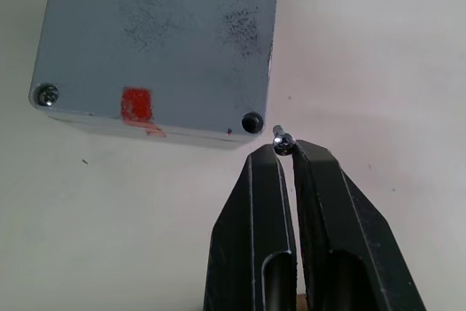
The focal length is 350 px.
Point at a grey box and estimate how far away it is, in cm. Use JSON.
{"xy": [155, 50], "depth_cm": 12.0}
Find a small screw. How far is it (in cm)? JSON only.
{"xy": [46, 96], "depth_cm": 11.2}
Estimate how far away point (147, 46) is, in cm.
11.9
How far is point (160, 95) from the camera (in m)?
0.12
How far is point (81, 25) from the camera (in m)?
0.12
